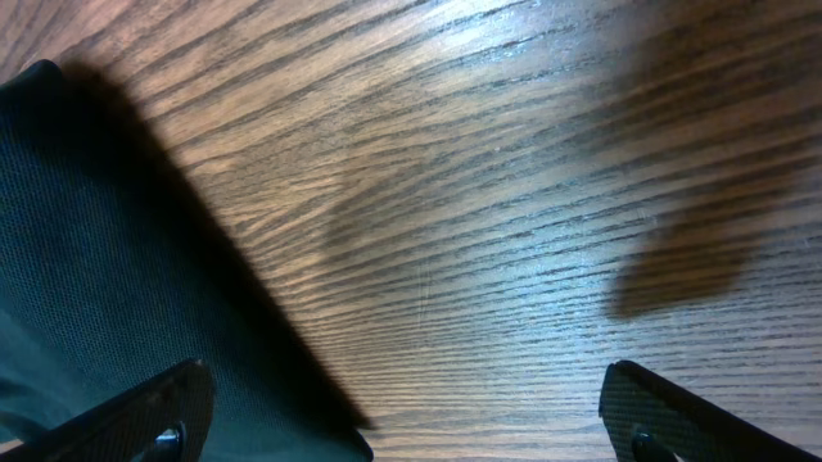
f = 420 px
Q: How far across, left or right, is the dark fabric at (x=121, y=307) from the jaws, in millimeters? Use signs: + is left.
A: +95
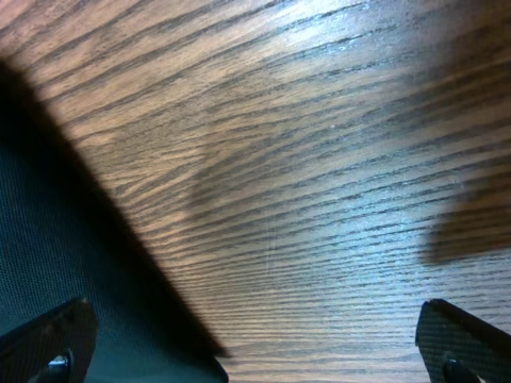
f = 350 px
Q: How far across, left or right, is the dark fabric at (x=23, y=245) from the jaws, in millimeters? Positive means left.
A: +92
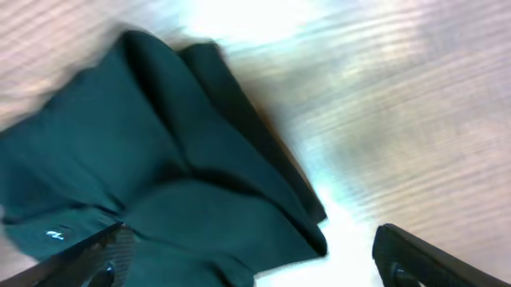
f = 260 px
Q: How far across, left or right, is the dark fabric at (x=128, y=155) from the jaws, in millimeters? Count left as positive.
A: +100
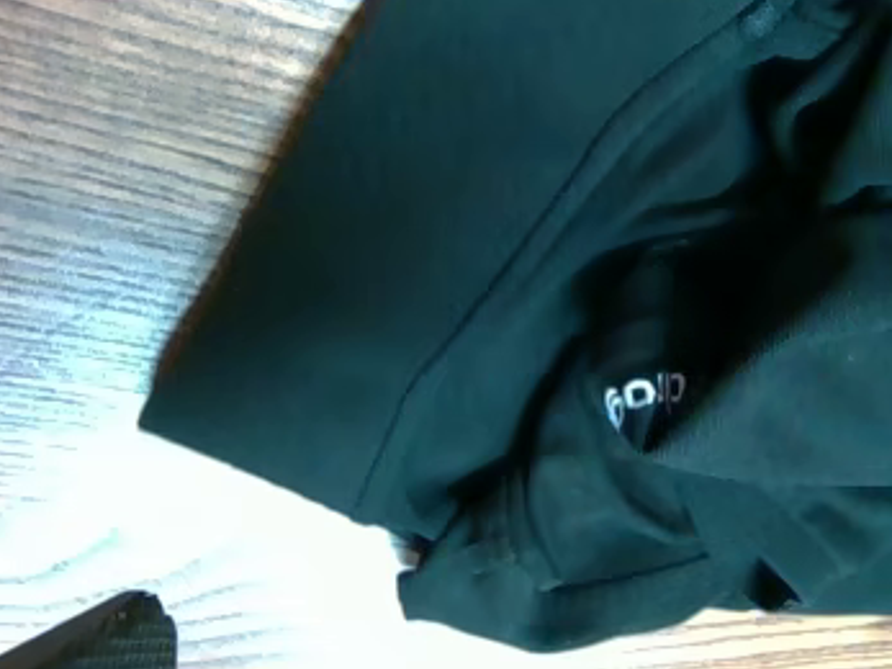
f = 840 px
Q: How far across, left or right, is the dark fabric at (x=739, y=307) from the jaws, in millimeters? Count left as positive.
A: -37
